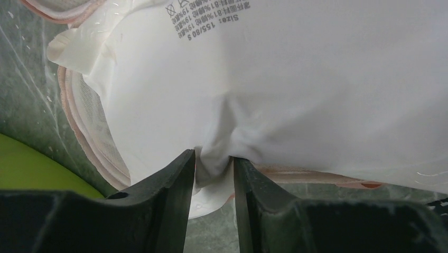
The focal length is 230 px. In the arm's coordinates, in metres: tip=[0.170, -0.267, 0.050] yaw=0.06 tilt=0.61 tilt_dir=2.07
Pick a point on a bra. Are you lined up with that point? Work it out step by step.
Bra: at (296, 78)
Where the gripper would land if lowered straight down: (213, 154)
Gap right in the image: about 0.045 m
Gap up in the image: about 0.052 m
Image right, in the arm's axes = (cos(yaw), sin(yaw)) = (cos(0.06), sin(0.06)) = (0.998, 0.060)
Image up, in the arm's axes = (-sin(yaw), cos(yaw)) = (-0.060, 0.998)
Move = gap right * image right + gap up * image up = 0.045 * (0.998, 0.060) + 0.052 * (-0.060, 0.998) = (0.042, 0.055) m
New position = tip + move = (0.170, -0.267) + (0.042, 0.055) = (0.212, -0.212) m
Distance to move = sqrt(0.042^2 + 0.055^2) = 0.069 m
Lined up (within 0.02 m)? 0.069 >= 0.02, so no
